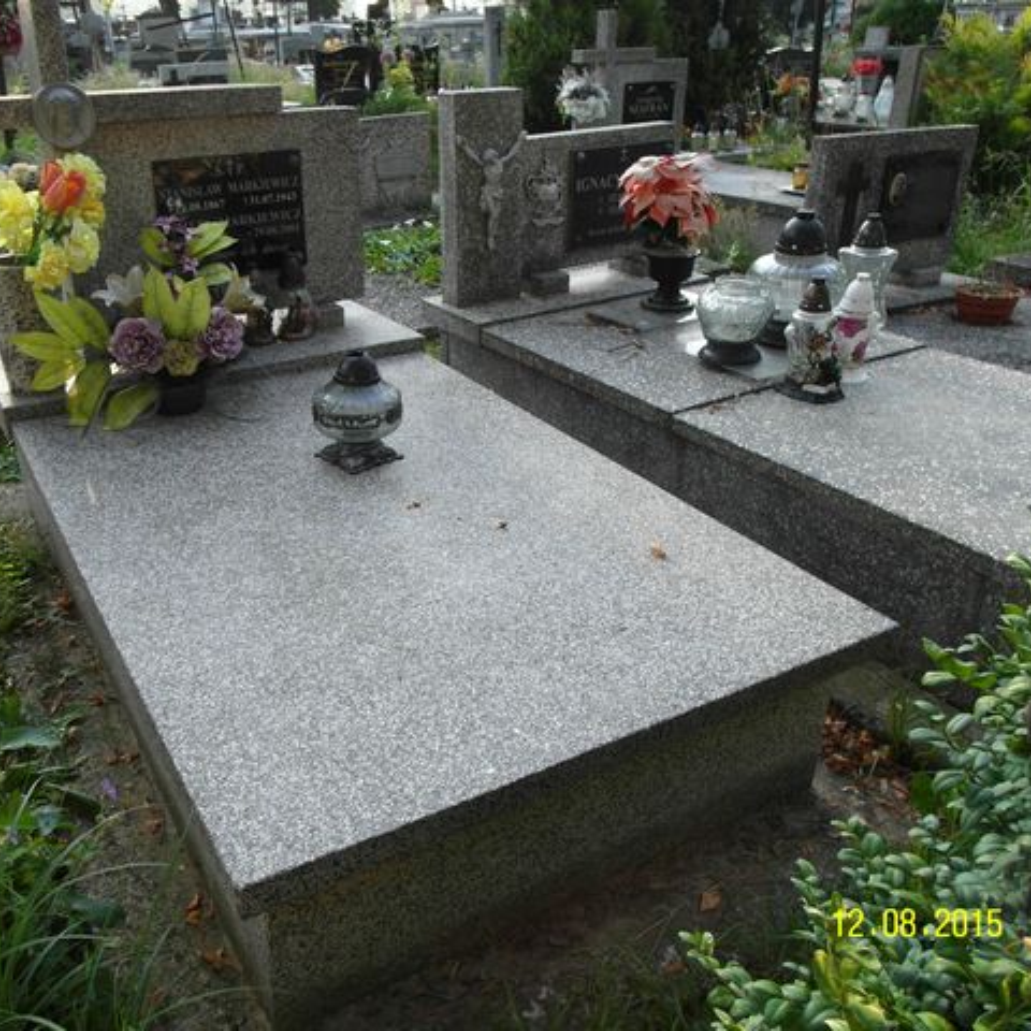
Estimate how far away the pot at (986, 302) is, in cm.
348.0
